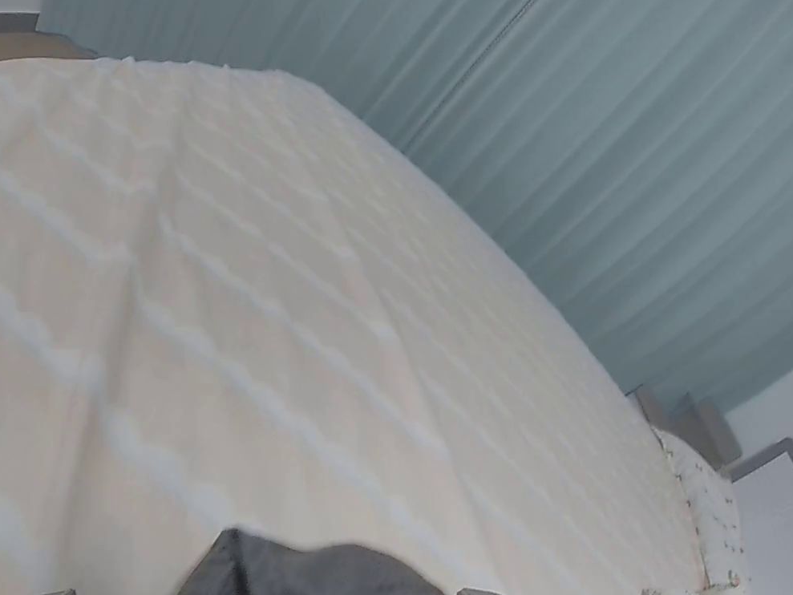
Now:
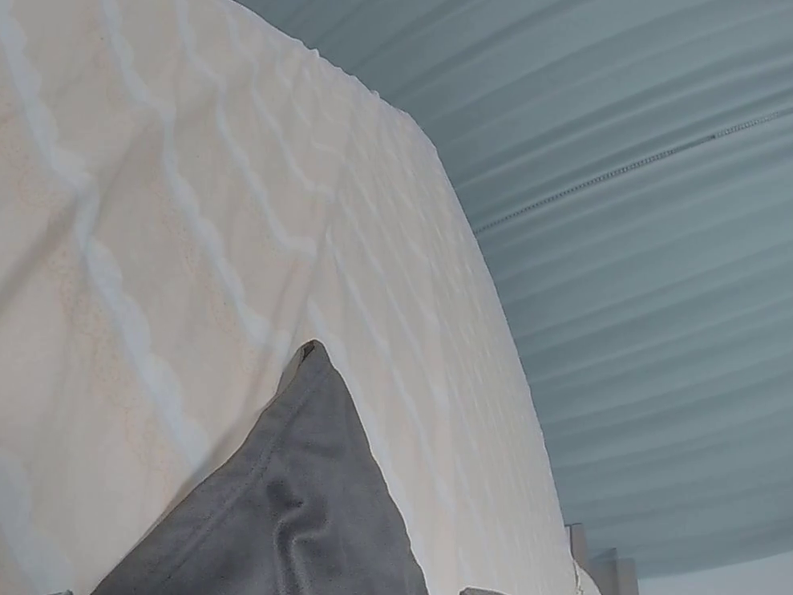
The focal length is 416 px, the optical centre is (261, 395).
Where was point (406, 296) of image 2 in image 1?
[303, 243]
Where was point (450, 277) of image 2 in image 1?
[372, 201]
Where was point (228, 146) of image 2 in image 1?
[10, 198]
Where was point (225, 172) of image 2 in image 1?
[8, 225]
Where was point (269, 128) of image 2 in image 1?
[65, 156]
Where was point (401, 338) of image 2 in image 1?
[304, 290]
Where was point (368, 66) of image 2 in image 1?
[232, 45]
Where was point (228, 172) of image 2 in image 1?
[12, 223]
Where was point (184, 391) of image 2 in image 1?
out of view
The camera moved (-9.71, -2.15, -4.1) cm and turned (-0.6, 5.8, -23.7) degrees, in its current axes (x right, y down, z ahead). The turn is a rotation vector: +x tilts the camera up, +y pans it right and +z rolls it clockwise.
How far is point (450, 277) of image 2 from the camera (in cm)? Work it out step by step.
Same point in image 1: (372, 201)
Lens distortion: too large to triangulate
Depth ≈ 62.8 cm
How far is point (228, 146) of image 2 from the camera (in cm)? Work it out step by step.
Same point in image 1: (10, 198)
Lens distortion: too large to triangulate
Depth ≈ 25.5 cm
